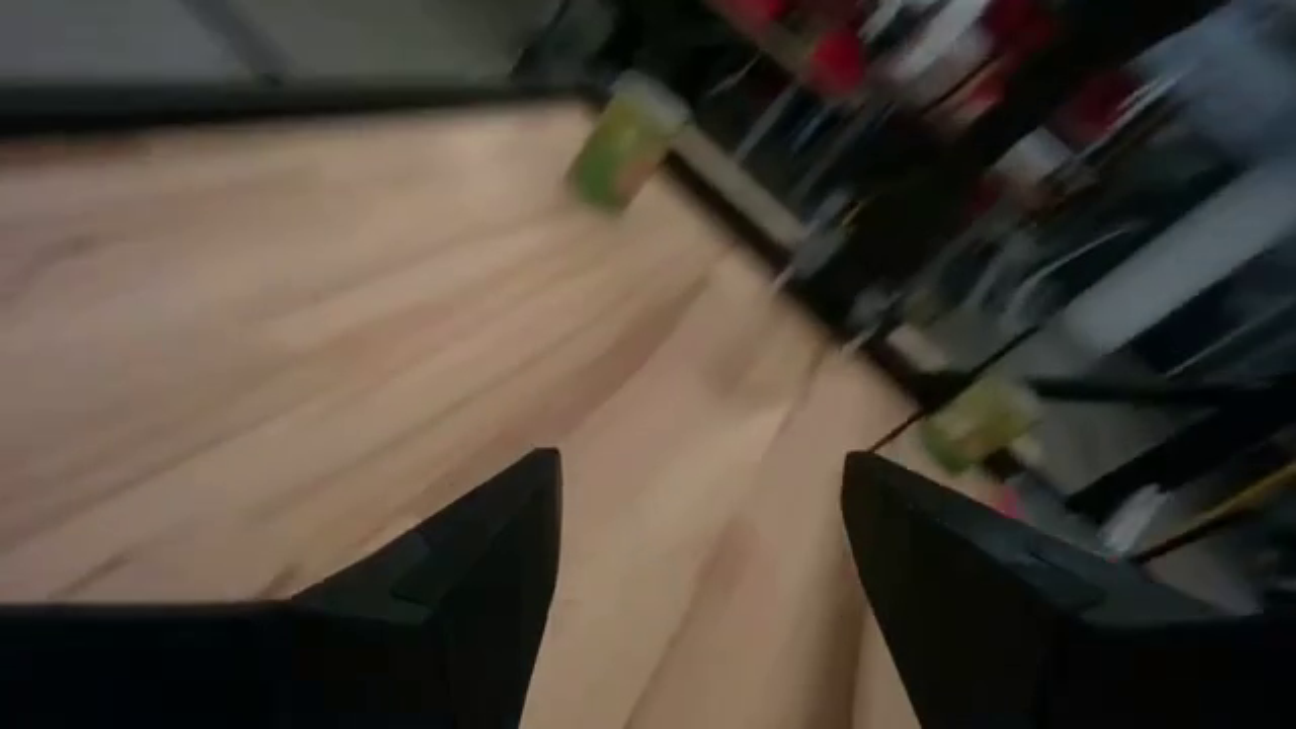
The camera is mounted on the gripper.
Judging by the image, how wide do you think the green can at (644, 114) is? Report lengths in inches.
2.5 in

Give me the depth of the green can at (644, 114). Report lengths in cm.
56.2 cm

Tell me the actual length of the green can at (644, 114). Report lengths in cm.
12.3 cm

